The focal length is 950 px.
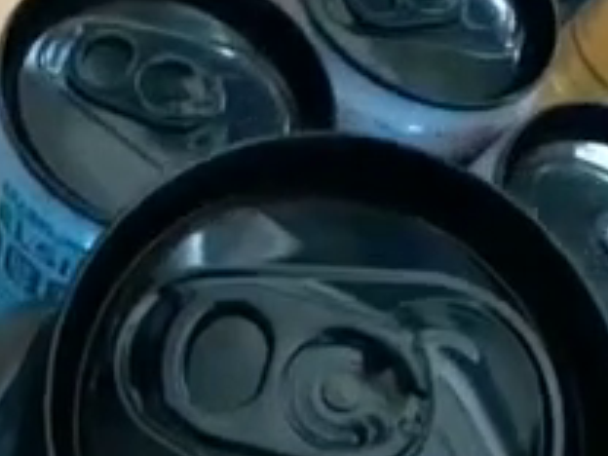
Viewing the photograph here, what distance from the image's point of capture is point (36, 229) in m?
0.141

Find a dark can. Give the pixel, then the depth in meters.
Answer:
[328,396], 0.086 meters

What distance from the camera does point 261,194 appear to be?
0.099m

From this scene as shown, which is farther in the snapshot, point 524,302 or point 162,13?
point 162,13

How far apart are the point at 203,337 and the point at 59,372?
14 mm

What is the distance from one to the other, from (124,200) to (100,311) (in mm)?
50

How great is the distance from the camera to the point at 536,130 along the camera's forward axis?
0.564ft

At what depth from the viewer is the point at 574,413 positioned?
0.093 meters

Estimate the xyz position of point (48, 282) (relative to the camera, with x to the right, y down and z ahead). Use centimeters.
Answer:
(-4.1, 0.8, 15.0)

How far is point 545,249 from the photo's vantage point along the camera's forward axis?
9.6cm

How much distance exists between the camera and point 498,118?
0.170 metres

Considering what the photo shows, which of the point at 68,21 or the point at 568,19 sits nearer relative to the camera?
the point at 68,21

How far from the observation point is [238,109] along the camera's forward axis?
152mm

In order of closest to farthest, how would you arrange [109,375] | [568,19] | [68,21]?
1. [109,375]
2. [68,21]
3. [568,19]

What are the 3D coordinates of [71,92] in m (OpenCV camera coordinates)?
(-0.036, -0.021, 0.144)

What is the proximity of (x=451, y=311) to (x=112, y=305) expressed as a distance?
0.033m

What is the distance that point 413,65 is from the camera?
0.563 ft

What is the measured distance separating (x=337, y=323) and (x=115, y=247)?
2.2 cm
